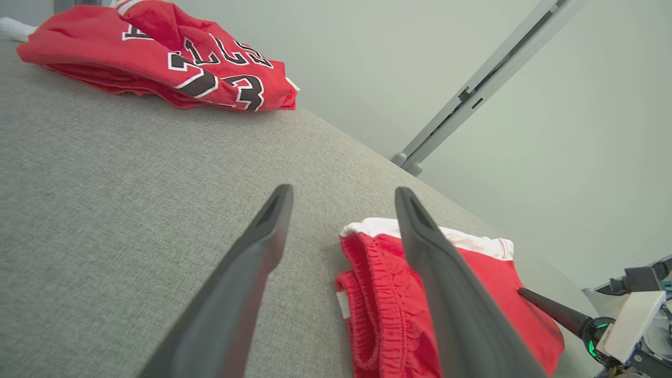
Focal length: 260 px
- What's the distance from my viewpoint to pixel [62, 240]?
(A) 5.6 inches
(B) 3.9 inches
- A
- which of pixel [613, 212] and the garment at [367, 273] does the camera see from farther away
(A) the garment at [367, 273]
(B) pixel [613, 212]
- B
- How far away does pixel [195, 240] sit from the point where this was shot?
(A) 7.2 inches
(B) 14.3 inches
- A
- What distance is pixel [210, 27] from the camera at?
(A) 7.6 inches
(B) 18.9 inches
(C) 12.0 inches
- C
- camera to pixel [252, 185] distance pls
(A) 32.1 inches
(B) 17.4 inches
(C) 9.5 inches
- C
